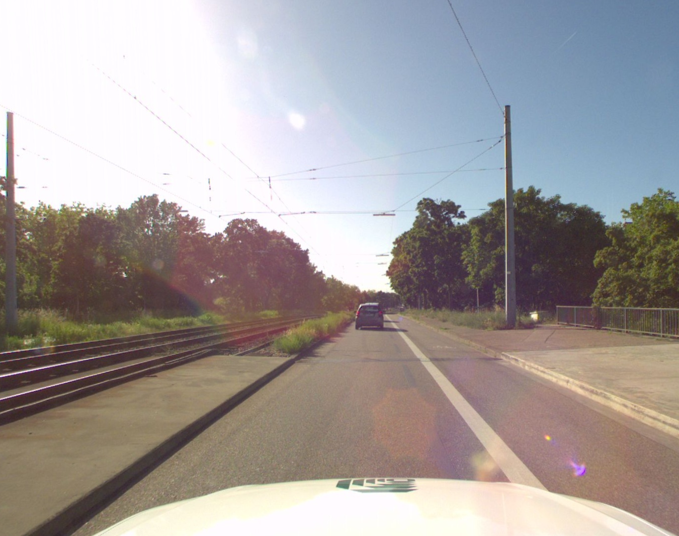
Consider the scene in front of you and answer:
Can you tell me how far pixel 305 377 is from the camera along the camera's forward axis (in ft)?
31.7

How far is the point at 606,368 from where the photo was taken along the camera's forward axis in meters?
9.09

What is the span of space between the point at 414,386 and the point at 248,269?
6280 cm

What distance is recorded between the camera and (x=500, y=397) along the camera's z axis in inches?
291

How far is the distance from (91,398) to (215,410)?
77.3 inches

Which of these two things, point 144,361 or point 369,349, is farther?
point 369,349

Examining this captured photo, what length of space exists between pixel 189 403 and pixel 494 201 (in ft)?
108

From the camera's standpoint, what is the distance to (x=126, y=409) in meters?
6.31

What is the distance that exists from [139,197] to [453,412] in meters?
54.2

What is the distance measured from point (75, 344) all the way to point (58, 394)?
889 centimetres

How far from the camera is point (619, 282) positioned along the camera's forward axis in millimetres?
19188

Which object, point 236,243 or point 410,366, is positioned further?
point 236,243

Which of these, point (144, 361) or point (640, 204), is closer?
point (144, 361)

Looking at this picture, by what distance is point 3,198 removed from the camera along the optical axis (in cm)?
2091

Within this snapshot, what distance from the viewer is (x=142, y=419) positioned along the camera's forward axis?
5.88 meters

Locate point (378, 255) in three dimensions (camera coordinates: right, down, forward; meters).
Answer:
(4.87, -1.41, 59.23)

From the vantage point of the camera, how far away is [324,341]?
19099mm

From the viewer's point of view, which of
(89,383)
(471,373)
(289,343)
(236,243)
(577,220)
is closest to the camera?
(89,383)

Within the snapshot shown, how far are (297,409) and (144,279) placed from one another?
160ft

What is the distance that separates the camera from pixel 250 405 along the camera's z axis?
23.1 feet

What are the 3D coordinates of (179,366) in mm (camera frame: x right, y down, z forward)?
(-3328, 2062, 10225)

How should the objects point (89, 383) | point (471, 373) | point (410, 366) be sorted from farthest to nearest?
point (410, 366)
point (471, 373)
point (89, 383)

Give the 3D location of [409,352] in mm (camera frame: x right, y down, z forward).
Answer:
(2113, 2522, 14157)
